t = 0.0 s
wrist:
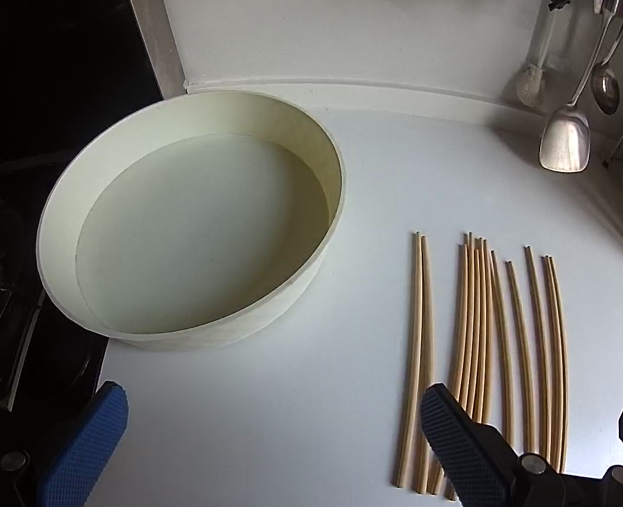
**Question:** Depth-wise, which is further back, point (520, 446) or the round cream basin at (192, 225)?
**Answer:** the round cream basin at (192, 225)

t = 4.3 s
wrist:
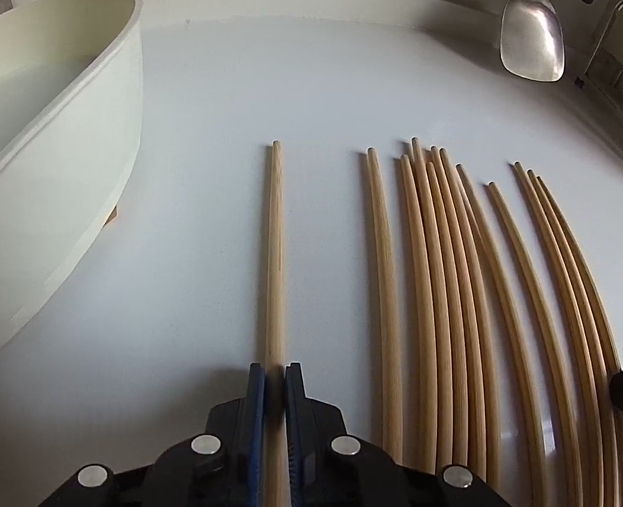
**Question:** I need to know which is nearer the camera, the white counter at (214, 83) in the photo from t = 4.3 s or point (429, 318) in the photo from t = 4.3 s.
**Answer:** point (429, 318) in the photo from t = 4.3 s

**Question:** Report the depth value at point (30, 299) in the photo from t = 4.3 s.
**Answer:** about 0.109 m

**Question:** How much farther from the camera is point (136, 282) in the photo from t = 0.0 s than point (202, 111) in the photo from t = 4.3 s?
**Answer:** 0.095 m

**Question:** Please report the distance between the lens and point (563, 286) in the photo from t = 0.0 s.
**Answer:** about 0.330 m

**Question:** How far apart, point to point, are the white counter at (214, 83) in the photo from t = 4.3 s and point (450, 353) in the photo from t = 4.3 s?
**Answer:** about 0.219 m

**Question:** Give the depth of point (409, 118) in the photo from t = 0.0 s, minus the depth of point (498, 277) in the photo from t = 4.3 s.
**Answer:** 0.311 m

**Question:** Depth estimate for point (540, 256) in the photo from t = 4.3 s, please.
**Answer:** about 0.174 m

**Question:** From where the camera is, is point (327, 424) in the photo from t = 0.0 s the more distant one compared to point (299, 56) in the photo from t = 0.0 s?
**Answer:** nope

